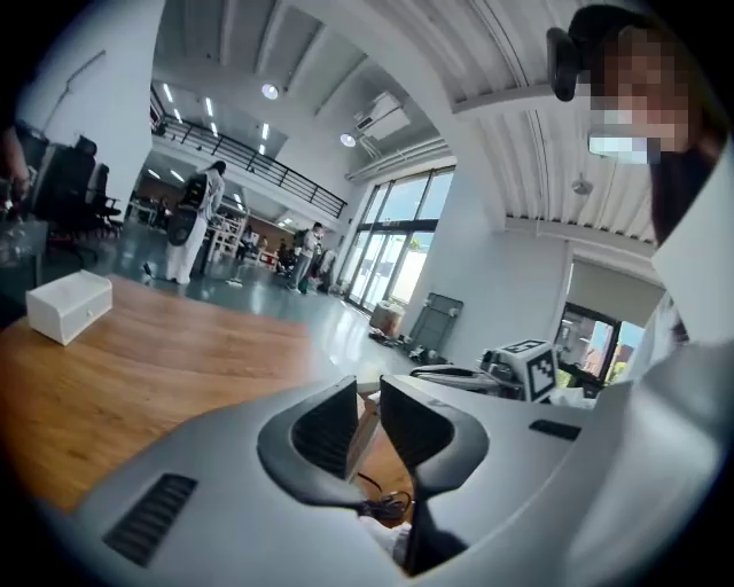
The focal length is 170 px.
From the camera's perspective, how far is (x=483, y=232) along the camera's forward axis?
8.332 ft

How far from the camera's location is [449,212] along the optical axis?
312.1cm

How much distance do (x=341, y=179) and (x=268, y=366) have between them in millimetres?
7347

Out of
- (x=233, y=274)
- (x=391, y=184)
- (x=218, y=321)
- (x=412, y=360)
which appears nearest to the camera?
(x=218, y=321)

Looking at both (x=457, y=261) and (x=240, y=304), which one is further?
(x=457, y=261)

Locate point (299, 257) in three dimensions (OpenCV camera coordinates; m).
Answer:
(-1.491, -0.792, 3.700)

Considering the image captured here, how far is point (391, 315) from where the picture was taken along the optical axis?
3.40 m

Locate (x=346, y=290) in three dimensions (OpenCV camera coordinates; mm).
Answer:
(-617, -66, 5381)

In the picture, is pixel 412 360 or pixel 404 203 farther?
pixel 404 203

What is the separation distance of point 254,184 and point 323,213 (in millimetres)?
2634

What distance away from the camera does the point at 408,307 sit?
325.8cm

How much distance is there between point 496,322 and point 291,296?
11.891 feet

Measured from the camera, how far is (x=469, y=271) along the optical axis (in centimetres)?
258.7

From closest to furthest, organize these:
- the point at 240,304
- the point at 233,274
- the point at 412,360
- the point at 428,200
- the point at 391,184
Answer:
the point at 240,304 < the point at 412,360 < the point at 233,274 < the point at 428,200 < the point at 391,184

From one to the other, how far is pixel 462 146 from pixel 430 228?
2.52 m

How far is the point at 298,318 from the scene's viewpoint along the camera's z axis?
247.8 centimetres

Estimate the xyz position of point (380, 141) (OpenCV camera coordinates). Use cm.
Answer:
(43.6, -490.4, 457.2)

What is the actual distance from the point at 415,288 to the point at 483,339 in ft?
5.00

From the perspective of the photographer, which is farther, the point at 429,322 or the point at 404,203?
the point at 404,203

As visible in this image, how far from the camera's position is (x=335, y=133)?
16.721 feet

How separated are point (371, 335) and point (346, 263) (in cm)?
353.5

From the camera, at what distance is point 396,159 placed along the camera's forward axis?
4443mm

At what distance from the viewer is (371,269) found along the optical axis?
4.87 metres
